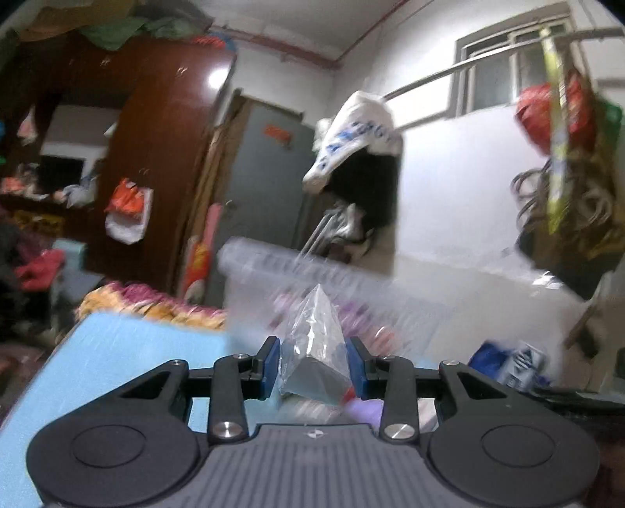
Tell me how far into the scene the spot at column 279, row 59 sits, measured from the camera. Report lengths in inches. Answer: 100.4 inches
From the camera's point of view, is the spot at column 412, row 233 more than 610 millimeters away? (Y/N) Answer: Y
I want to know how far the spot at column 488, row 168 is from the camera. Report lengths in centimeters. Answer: 89.9 centimeters
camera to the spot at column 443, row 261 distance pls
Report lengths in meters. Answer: 1.065 meters
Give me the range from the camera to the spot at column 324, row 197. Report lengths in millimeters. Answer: 2573 millimeters
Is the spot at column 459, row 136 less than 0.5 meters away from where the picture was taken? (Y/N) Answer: N
